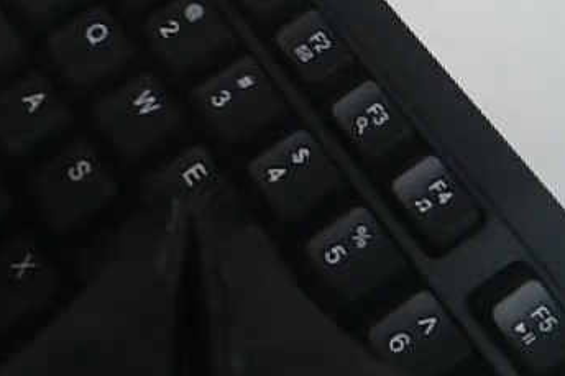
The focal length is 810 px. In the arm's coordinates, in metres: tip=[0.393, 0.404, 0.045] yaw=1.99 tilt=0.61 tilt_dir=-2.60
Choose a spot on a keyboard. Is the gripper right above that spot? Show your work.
Keyboard: pixel (151, 20)
Going straight down, the gripper lands at: (196, 293)
Offset right in the picture ≈ -0.010 m
Offset up in the picture ≈ 0.056 m
Picture right, in the arm's axes = (cos(yaw), sin(yaw)) = (cos(1.99), sin(1.99)) = (-0.407, 0.913)
Picture up, in the arm's axes = (-sin(yaw), cos(yaw)) = (-0.913, -0.407)
Move = offset right · picture right + offset up · picture up = -0.010 · (-0.407, 0.913) + 0.056 · (-0.913, -0.407) = (-0.047, -0.032) m
Target = tip + move = (0.393, 0.404) + (-0.047, -0.032) = (0.346, 0.372) m
Length of the move = √((-0.047)² + (-0.032)²) = 0.057 m
Lined up (within 0.02 m)? 0.057 ≥ 0.02, so no
